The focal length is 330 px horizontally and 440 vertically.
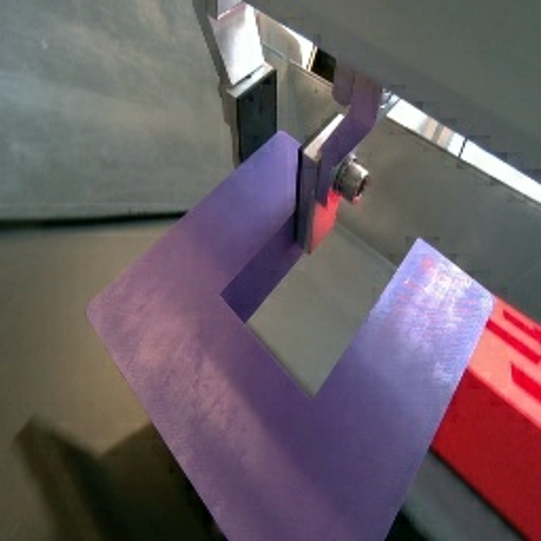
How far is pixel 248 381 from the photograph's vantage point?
0.470 ft

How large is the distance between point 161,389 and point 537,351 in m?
0.327

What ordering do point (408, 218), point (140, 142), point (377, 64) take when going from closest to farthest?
point (377, 64), point (140, 142), point (408, 218)

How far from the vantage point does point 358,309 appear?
0.345 meters

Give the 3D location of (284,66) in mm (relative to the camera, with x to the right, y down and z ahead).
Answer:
(33, -260, 558)

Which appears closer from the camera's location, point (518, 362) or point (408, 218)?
point (518, 362)

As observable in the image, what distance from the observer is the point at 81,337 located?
17.6 cm

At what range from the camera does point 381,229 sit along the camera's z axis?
51.5 cm

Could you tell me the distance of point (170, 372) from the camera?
0.476 ft

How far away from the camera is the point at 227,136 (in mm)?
404

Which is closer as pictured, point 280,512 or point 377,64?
point 377,64

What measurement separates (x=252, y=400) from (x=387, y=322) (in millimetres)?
69

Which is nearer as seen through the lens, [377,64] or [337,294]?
[377,64]

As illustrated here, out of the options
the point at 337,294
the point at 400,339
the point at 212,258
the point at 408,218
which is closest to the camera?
the point at 400,339

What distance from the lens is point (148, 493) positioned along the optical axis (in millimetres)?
126

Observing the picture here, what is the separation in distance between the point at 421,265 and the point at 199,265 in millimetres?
115

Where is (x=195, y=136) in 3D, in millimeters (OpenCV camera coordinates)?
(-75, -109, 358)

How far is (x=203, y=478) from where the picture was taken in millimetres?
127

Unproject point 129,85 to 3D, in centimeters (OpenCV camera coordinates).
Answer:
(-12.4, -12.7, 30.1)

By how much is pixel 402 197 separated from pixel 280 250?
1.249 feet

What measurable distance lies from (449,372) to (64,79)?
0.977ft

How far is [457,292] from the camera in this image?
6.42 inches

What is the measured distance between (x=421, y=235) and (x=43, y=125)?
0.471 metres
